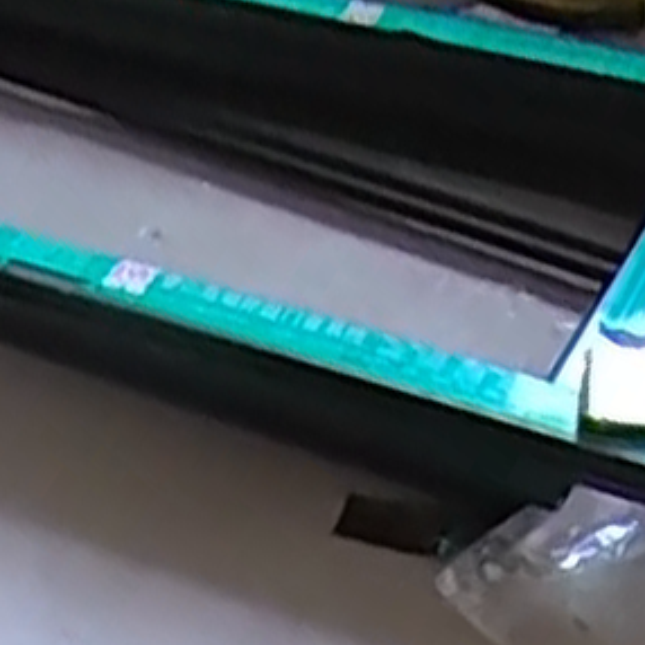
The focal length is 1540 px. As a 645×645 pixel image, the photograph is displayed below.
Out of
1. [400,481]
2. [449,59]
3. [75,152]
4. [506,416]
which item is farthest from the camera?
[75,152]

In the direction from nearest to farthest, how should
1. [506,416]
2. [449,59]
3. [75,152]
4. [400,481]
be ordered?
[506,416], [400,481], [449,59], [75,152]

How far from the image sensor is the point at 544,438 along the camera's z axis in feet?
3.26

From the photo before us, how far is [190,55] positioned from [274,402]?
1.616 feet

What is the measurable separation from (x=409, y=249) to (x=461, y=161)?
0.12m

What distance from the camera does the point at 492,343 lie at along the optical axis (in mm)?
1354

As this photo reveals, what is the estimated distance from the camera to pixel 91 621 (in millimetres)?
1014

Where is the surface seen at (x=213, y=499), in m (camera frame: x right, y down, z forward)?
(-0.082, 0.132, 1.145)

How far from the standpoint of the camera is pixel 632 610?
1045 mm

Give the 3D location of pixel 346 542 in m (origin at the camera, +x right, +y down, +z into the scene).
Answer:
(0.017, 0.158, 1.104)

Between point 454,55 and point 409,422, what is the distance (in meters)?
0.43

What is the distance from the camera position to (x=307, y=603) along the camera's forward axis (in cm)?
106.6

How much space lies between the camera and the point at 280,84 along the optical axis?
1.46 metres

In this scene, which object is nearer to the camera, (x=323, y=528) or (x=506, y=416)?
(x=506, y=416)

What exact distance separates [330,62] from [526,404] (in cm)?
53.6

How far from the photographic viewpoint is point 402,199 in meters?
1.40

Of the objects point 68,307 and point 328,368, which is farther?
point 68,307

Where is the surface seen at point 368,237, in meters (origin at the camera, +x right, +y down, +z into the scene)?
(0.040, -0.074, 1.374)

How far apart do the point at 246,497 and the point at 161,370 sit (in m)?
0.12

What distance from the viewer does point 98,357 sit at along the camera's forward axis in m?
1.18

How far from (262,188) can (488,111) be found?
0.686ft

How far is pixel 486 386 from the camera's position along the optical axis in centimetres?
100.2

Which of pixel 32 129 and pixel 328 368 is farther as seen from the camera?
pixel 32 129
